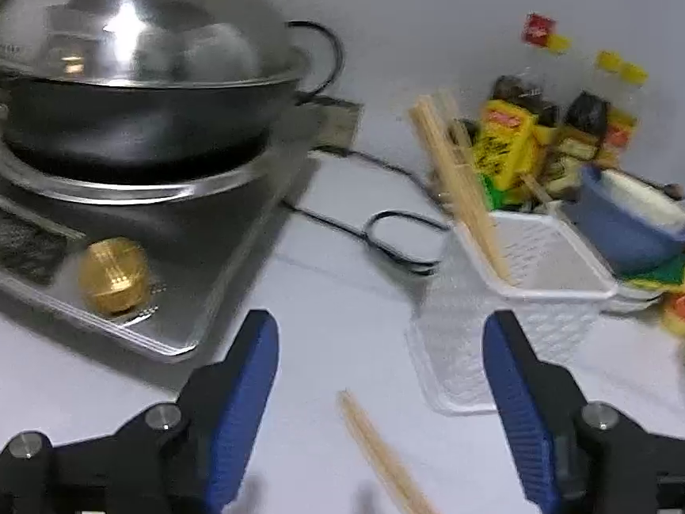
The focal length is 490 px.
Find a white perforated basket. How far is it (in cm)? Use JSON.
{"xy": [557, 297], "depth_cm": 27.9}
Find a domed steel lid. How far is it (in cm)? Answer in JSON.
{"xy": [143, 18], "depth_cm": 29.1}
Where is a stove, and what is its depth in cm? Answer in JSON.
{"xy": [195, 232], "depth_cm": 31.3}
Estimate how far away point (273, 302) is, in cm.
38.8
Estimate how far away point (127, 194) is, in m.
0.31
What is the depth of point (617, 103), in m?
0.59
